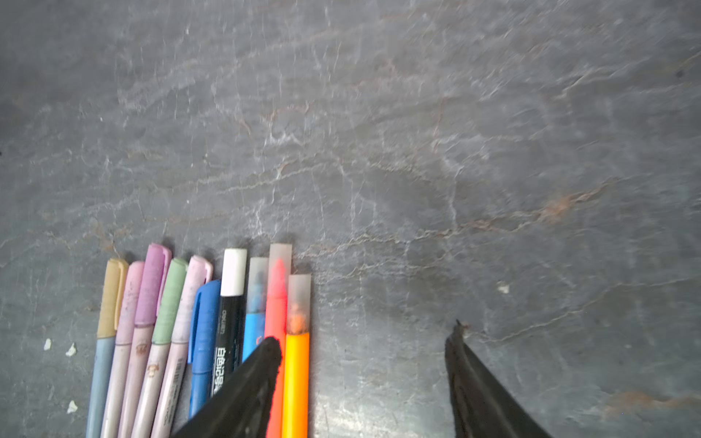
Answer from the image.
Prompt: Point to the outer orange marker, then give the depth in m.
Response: <296, 379>, 0.16 m

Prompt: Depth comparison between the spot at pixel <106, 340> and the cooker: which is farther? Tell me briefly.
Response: I can't tell, because I don't see any cooker.

